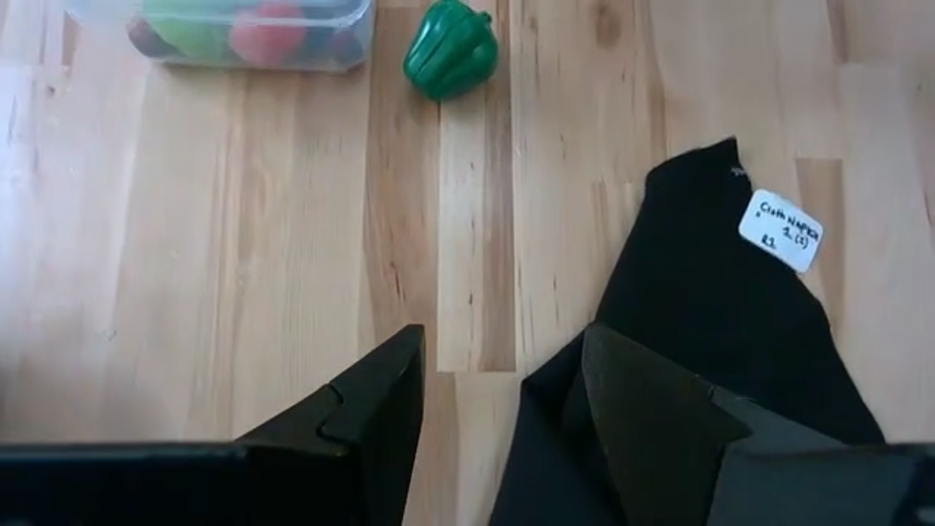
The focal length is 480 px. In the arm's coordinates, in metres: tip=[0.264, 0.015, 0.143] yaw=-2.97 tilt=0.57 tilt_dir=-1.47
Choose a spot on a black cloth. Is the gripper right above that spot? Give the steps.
Black cloth: pixel (731, 322)
Going straight down, the gripper lands at: (478, 364)
Offset right in the picture ≈ 0.141 m
Offset up in the picture ≈ 0.023 m
Picture right, in the arm's axes = (cos(yaw), sin(yaw)) = (cos(-2.97), sin(-2.97)) = (-0.985, -0.171)
Picture up, in the arm's axes = (-sin(yaw), cos(yaw)) = (0.171, -0.985)
Move = offset right · picture right + offset up · picture up = 0.141 · (-0.985, -0.171) + 0.023 · (0.171, -0.985) = (-0.135, -0.047) m
Goal = tip + move = (0.264, 0.015) + (-0.135, -0.047) = (0.129, -0.032) m
Length of the move = √((-0.135)² + (-0.047)²) = 0.143 m
Lined up (within 0.02 m)? 0.143 ≥ 0.02, so no
